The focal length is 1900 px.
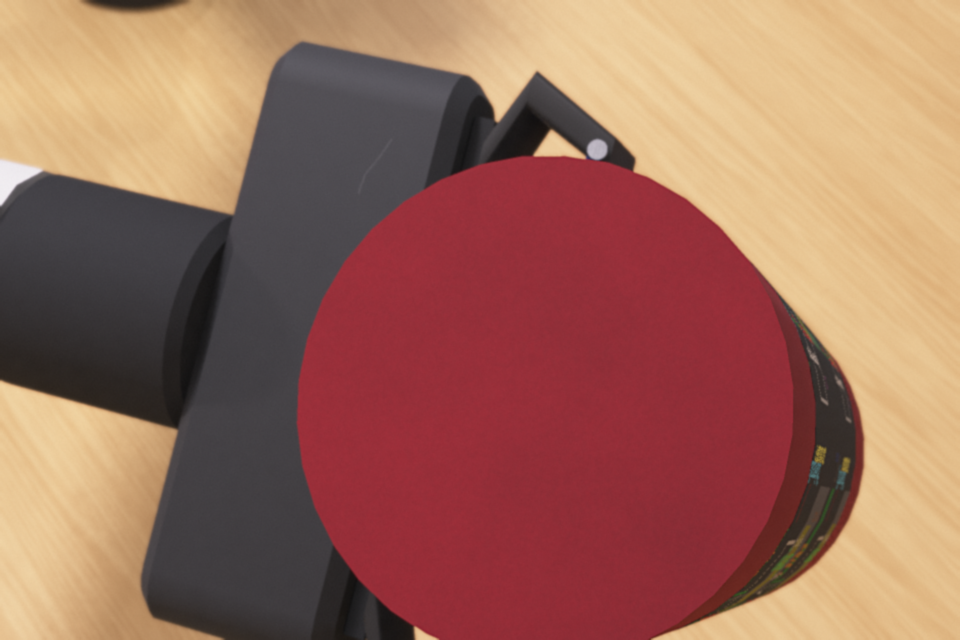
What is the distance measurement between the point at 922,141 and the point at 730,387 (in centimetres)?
61.4

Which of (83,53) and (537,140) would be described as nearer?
(537,140)

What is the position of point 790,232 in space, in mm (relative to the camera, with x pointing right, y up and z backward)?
(135, 38, -826)

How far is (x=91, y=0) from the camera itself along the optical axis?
91.6 cm

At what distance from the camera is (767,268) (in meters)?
0.813

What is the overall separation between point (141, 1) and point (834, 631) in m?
0.450

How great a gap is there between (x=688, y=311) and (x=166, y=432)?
0.507 m

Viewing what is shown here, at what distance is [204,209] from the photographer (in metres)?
0.457

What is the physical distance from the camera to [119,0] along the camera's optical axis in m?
0.911

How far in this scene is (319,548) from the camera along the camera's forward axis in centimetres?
42.9

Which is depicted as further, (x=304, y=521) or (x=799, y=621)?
(x=799, y=621)

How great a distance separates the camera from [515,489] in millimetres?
283

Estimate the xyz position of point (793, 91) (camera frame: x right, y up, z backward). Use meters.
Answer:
(0.146, 0.106, -0.881)

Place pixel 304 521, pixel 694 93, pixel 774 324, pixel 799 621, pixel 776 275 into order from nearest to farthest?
pixel 774 324 → pixel 304 521 → pixel 799 621 → pixel 776 275 → pixel 694 93

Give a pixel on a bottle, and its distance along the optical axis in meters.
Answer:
[569, 411], 0.282 meters

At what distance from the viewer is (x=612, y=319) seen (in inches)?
11.09

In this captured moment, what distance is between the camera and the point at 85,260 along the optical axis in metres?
0.441

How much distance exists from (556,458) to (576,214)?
37 mm
